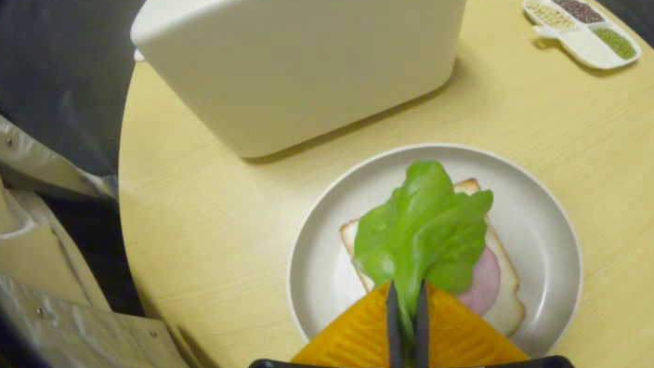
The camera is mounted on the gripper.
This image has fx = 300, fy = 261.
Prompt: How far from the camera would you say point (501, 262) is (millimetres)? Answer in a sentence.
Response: From the viewpoint of this photo, point (501, 262) is 162 mm away.

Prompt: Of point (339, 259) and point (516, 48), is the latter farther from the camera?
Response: yes

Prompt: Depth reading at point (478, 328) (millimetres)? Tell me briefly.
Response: The camera is separated from point (478, 328) by 88 mm.

